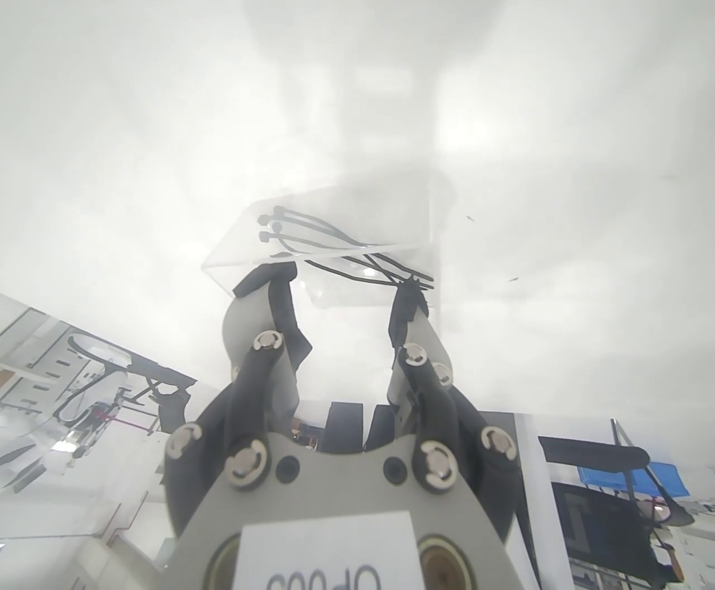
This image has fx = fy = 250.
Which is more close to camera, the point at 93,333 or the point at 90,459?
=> the point at 93,333
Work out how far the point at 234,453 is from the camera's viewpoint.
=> 2.4in
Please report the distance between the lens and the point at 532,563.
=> 11.5in
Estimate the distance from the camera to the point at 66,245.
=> 8.0in
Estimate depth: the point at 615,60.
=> 2.6in
